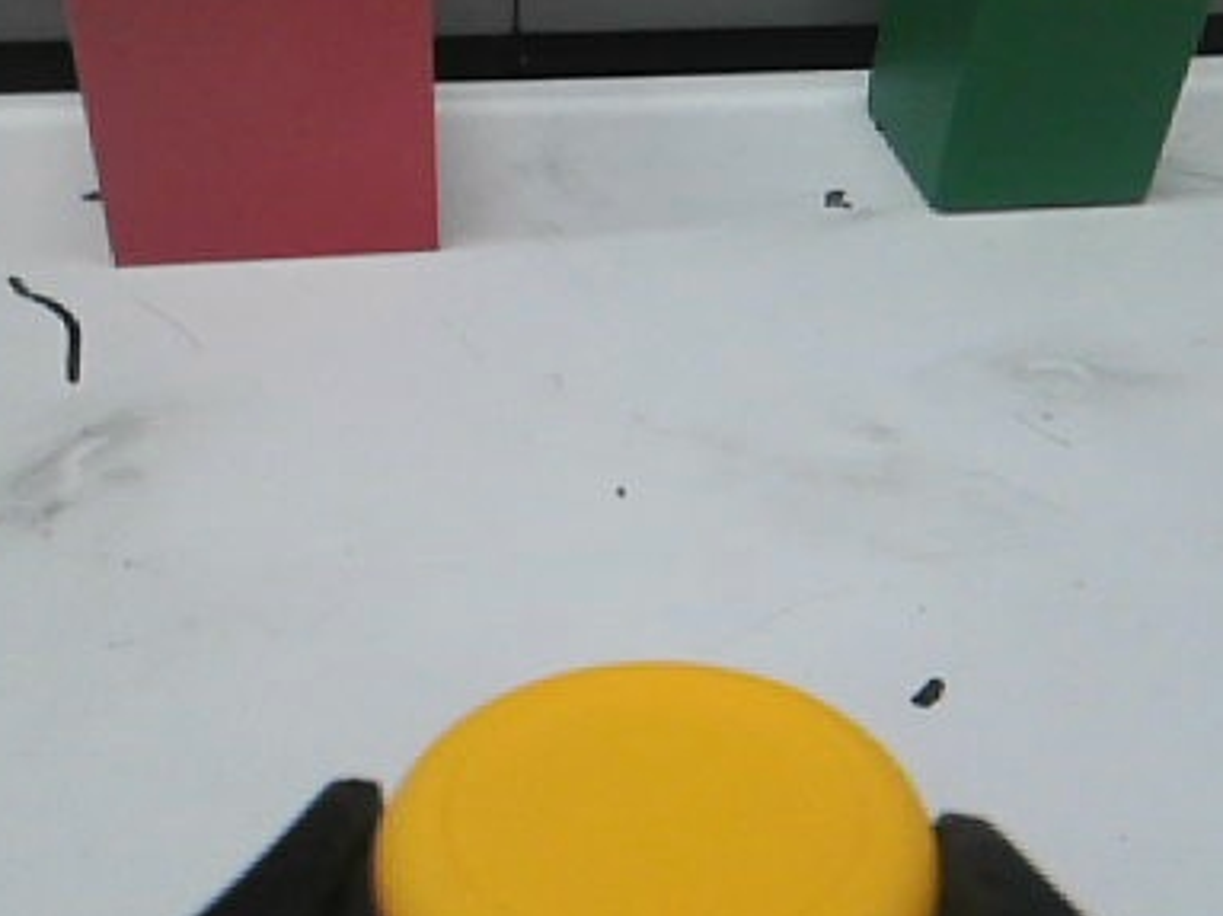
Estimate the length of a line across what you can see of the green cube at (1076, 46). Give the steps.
Real size ≈ 6.5 cm
Endpoints: (879, 46), (1195, 46)
Apparent size = 1195 − 879 = 316 px
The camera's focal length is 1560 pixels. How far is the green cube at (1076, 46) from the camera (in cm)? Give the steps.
Depth = focal length × real size ÷ apparent size = 1560 × 6.5 ÷ 316 = 32.1 cm
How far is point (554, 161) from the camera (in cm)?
32.9
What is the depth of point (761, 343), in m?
0.286
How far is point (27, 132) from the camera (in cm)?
31.9
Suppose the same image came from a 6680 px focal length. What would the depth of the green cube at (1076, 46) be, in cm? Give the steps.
Depth = focal length × real size ÷ apparent size = 6680 × 6.5 ÷ 316 = 137.4 cm
